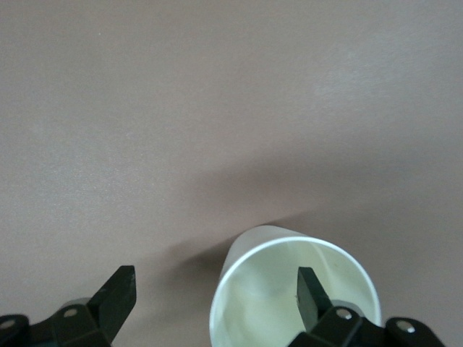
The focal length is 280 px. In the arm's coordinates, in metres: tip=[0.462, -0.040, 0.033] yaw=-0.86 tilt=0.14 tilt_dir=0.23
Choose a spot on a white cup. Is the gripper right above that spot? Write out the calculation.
White cup: at (255, 311)
Where the gripper would land: (216, 282)
Error right in the picture ~ 0.027 m
Error up in the picture ~ -0.033 m
Picture right, in the arm's axes = (cos(yaw), sin(yaw)) = (cos(-0.86), sin(-0.86)) = (0.652, -0.758)
Picture up, in the arm's axes = (-sin(yaw), cos(yaw)) = (0.758, 0.652)
Move = error right * picture right + error up * picture up = 0.027 * (0.652, -0.758) + (-0.033) * (0.758, 0.652) = (-0.007, -0.042) m
Goal = tip + move = (0.462, -0.040) + (-0.007, -0.042) = (0.455, -0.082) m
Distance to move = sqrt((-0.007)**2 + (-0.042)**2) = 0.043 m
Lined up (within 0.02 m)? 0.043 >= 0.02, so no
